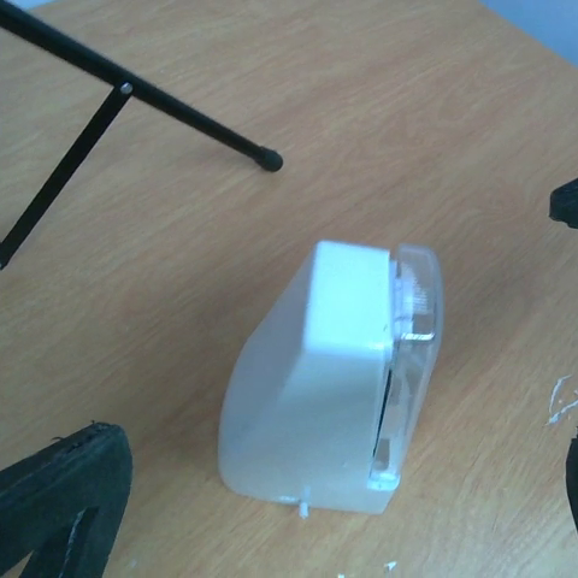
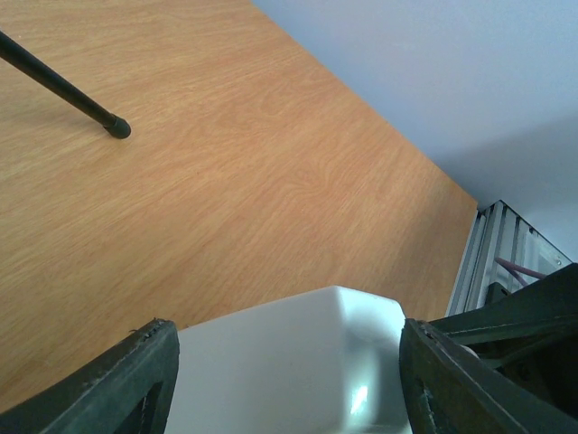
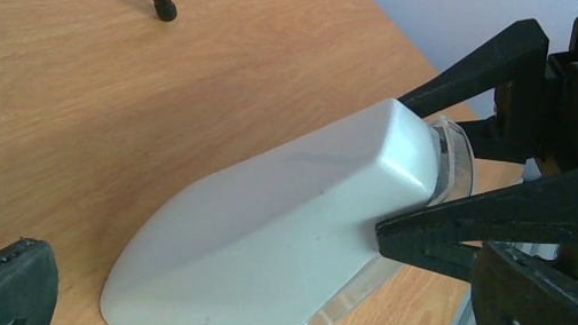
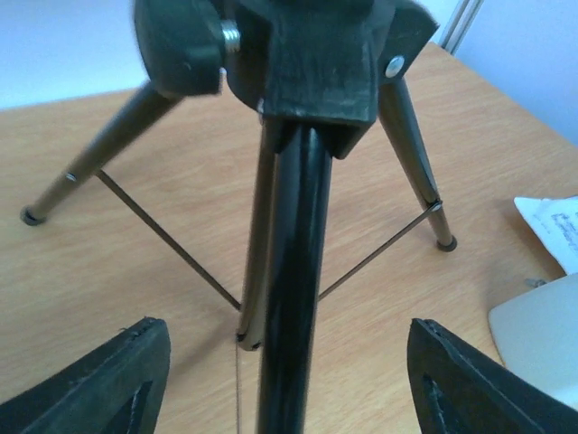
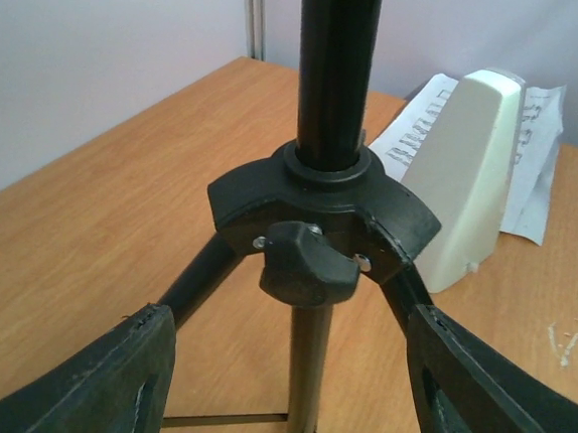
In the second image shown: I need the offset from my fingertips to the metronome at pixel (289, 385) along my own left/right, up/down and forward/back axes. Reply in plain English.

0.0 centimeters to the right, 1.1 centimeters down and 0.6 centimeters back in the hand's frame.

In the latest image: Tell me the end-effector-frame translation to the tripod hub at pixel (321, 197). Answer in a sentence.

It needs 0.8 centimeters to the right, 2.3 centimeters up and 2.4 centimeters forward.

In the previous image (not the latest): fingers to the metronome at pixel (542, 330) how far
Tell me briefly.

roughly 26.9 centimeters

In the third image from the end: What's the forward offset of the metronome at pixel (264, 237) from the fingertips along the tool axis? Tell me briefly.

The metronome at pixel (264, 237): 6.6 centimeters.

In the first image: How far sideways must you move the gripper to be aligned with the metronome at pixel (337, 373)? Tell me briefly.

About 0.4 centimeters to the left, I think.

